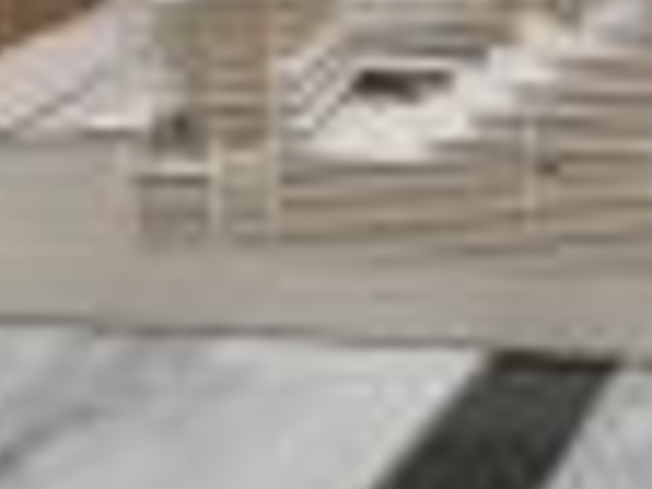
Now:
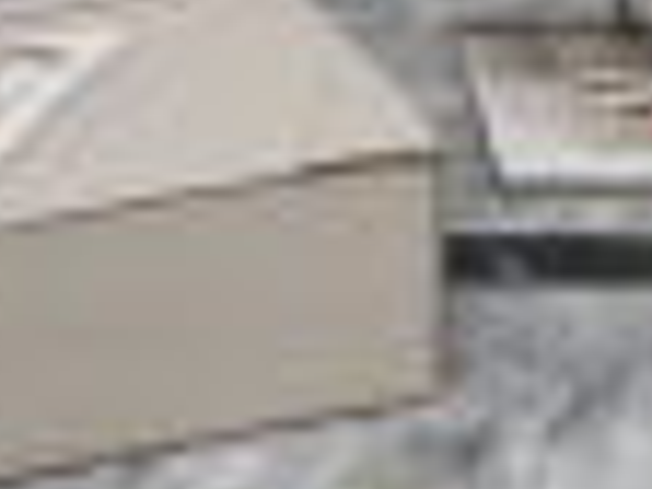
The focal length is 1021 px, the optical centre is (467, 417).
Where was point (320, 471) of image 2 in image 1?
out of view
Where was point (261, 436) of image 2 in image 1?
out of view
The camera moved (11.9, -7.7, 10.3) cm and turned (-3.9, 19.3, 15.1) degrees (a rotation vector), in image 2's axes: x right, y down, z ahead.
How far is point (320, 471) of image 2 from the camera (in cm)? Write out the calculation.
Same point in image 1: out of view, so can't triangulate
Depth by eye ≈ 31.0 cm
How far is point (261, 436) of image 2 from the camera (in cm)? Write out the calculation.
Same point in image 1: out of view, so can't triangulate
Depth by eye ≈ 32.4 cm
